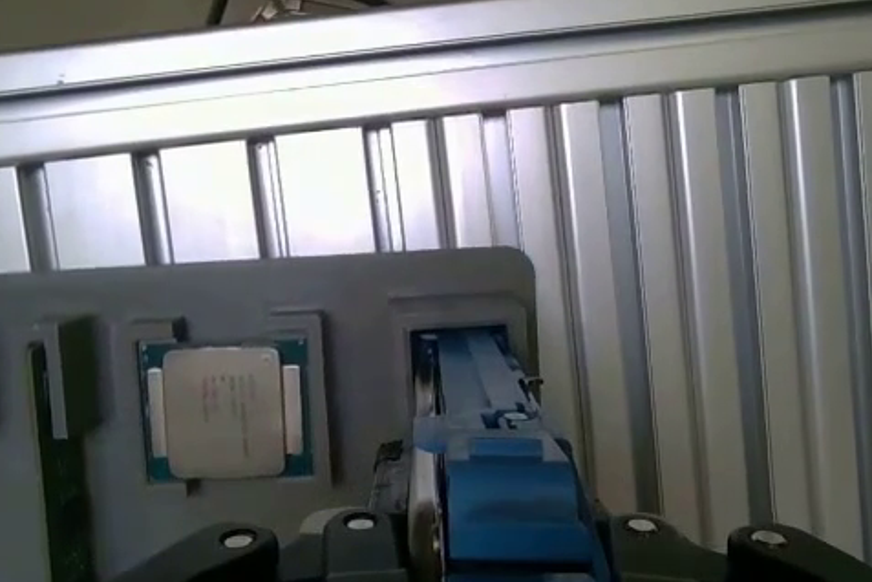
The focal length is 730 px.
Set the gripper width for the square silver CPU chip: how wide is it?
Answer:
Approx. 1.4 inches
